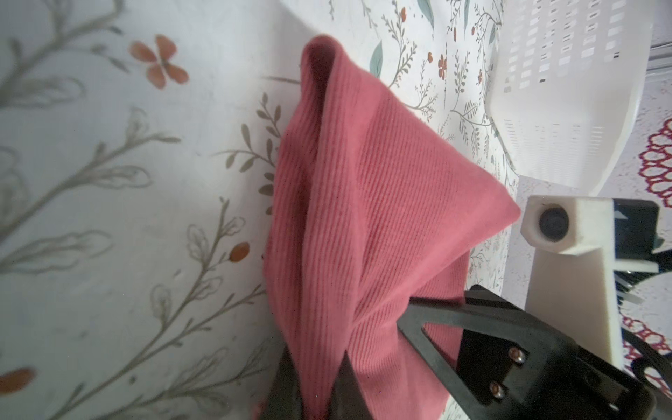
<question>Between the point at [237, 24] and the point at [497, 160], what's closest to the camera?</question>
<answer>point at [237, 24]</answer>
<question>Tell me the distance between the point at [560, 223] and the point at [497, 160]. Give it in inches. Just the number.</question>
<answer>9.8</answer>
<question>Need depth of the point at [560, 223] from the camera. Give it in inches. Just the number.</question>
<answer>5.4</answer>
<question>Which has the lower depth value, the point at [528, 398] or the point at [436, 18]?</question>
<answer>point at [528, 398]</answer>
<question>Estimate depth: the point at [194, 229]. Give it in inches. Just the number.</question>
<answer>2.8</answer>
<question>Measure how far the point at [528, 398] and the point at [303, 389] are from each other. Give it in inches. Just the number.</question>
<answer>5.1</answer>
